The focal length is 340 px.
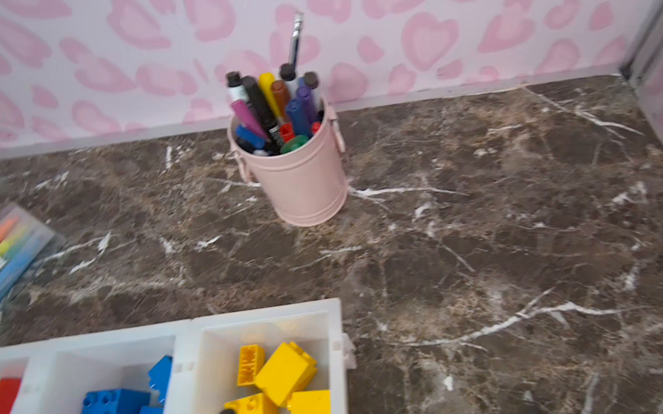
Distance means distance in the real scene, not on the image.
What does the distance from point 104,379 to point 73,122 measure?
0.397m

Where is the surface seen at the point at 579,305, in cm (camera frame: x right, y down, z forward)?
(23.7, 8.8, 29.2)

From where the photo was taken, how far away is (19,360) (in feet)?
1.007

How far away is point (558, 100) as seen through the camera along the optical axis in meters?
0.422

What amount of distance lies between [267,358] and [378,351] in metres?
0.108

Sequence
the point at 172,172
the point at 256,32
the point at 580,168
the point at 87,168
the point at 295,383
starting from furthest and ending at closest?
the point at 87,168 → the point at 172,172 → the point at 256,32 → the point at 580,168 → the point at 295,383

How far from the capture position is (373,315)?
0.333 meters

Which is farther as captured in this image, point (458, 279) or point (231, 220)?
point (231, 220)

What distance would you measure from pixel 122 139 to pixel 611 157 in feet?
2.145

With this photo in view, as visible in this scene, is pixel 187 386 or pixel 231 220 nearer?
pixel 187 386

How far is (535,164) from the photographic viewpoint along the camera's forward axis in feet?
1.248

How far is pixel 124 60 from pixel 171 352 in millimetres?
363

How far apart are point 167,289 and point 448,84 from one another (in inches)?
17.48

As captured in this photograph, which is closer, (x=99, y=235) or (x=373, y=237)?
(x=373, y=237)

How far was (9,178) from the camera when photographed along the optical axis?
55.4 cm

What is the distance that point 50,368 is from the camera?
29.3cm

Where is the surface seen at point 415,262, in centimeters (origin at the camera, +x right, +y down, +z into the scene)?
(9.1, 5.6, 35.1)

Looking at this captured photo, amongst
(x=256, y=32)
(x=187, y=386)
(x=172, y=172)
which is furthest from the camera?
(x=172, y=172)

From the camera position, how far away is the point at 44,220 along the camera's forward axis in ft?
1.627

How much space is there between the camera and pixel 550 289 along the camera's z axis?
30.6 cm

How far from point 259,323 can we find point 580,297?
0.973ft

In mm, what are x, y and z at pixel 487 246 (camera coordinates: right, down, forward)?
(167, 39, 343)

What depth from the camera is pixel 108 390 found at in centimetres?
31.1
